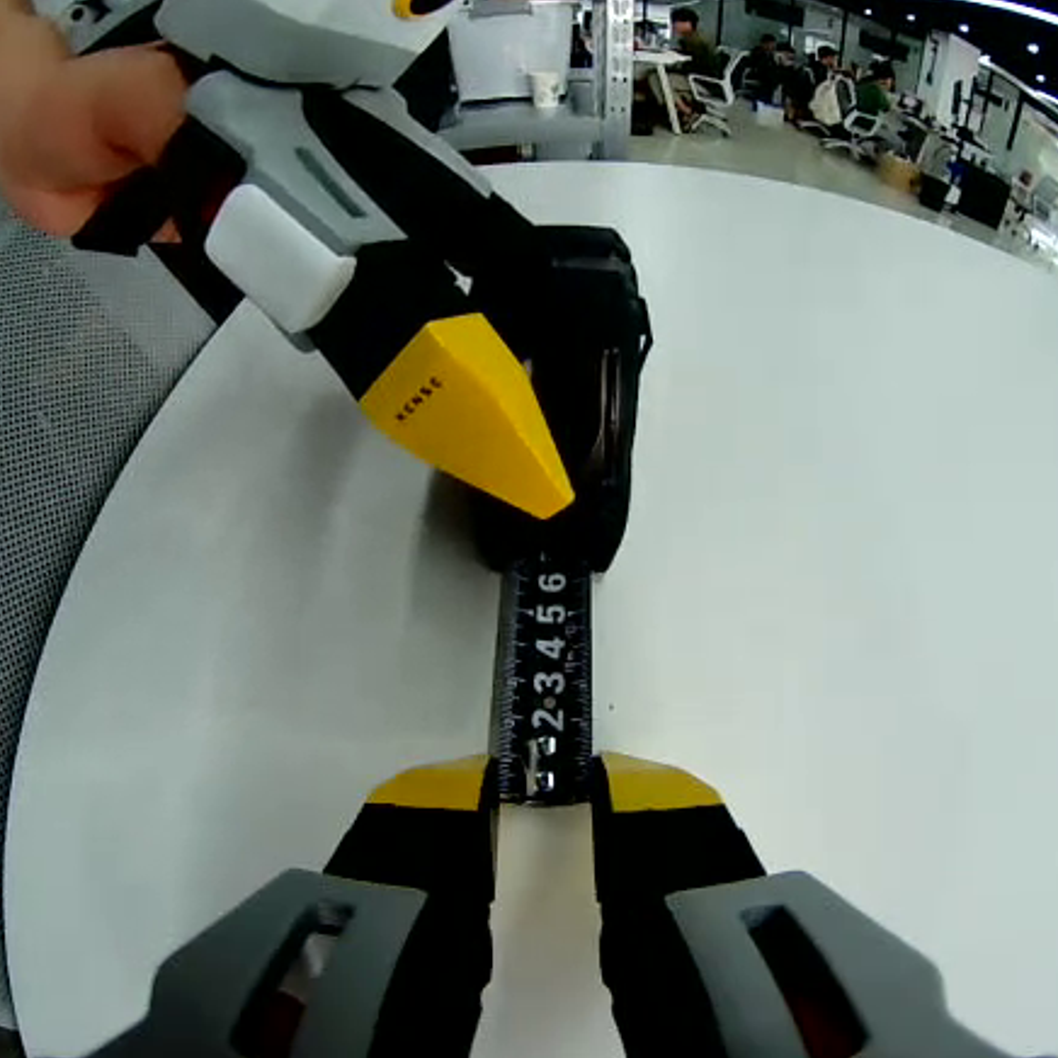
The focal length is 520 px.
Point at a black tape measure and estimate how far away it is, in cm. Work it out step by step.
Pixel: (547, 593)
Endpoints: (496, 680), (590, 680)
Size in pixels = 590 - 496 = 94 px
Physical size ≈ 2.3 cm
Distance = focal length * physical size / size in pixels = 520 * 2.3 / 94 = 12.7 cm
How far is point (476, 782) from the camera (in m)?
0.089
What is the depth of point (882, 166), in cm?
278.2
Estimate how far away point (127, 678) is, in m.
0.140
